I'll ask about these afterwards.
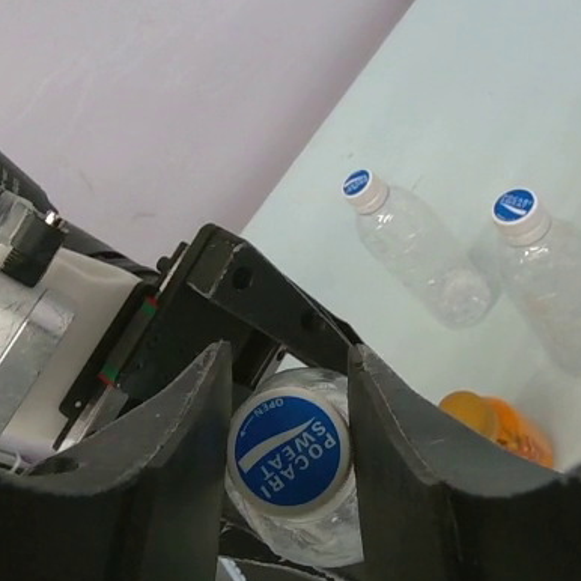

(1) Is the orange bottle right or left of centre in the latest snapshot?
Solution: right
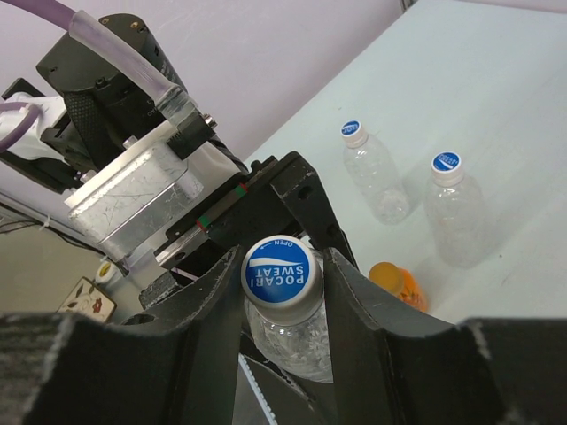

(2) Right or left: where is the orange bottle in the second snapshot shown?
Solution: right
